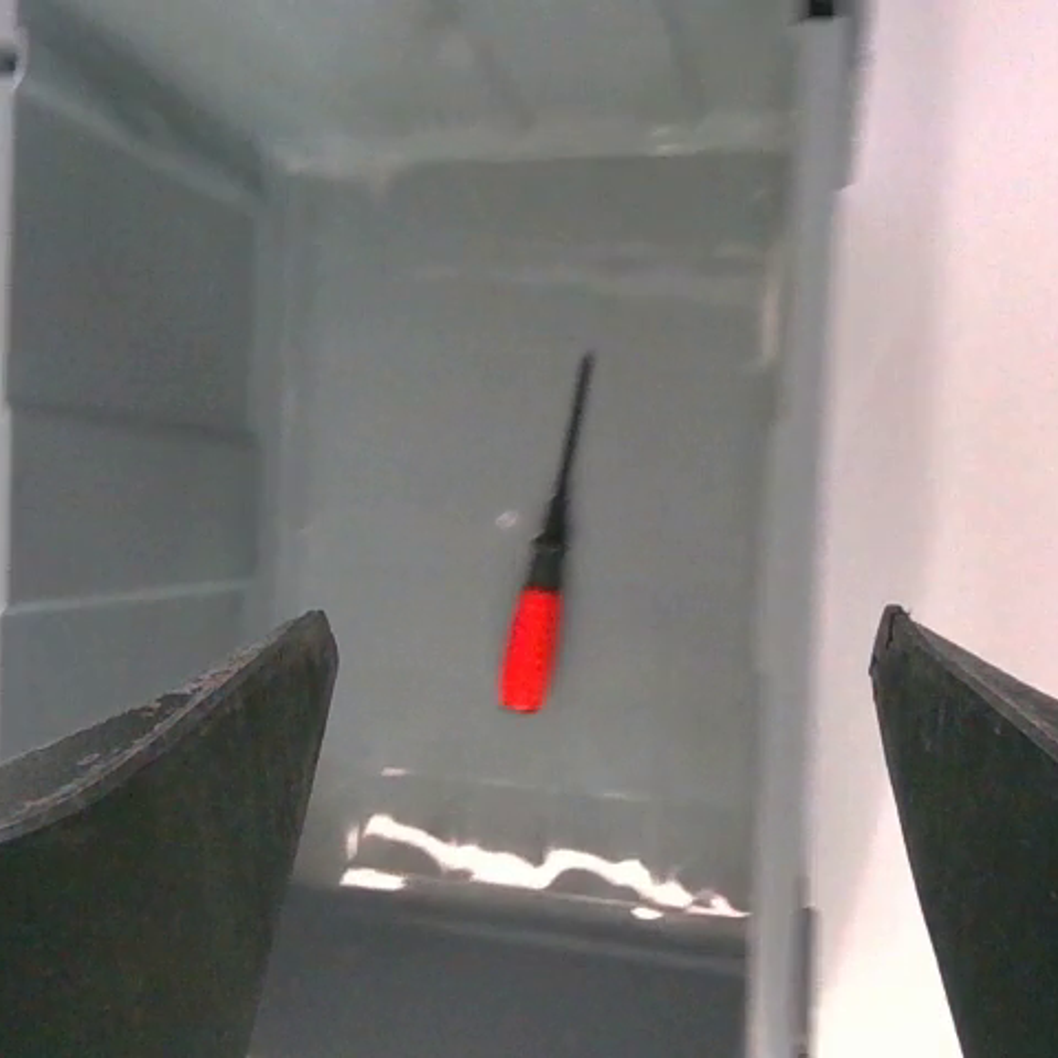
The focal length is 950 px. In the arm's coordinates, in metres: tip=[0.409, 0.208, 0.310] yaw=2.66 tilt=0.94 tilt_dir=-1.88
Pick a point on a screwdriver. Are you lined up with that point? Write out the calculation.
Screwdriver: pixel (541, 574)
Going straight down, the gripper lands at: (747, 584)
Error right in the image ≈ -0.095 m
Error up in the image ≈ 0.005 m
Image right, in the arm's axes = (cos(yaw), sin(yaw)) = (cos(2.66), sin(2.66)) = (-0.886, 0.463)
Image up, in the arm's axes = (-sin(yaw), cos(yaw)) = (-0.463, -0.886)
Move = error right × image right + error up × image up = -0.095 × (-0.886, 0.463) + 0.005 × (-0.463, -0.886) = (0.082, -0.048) m
Target = tip + move = (0.409, 0.208) + (0.082, -0.048) = (0.491, 0.160) m
Length of the move = √(0.082² + (-0.048)²) = 0.095 m
Lined up (within 0.02 m)? 0.095 ≥ 0.02, so no
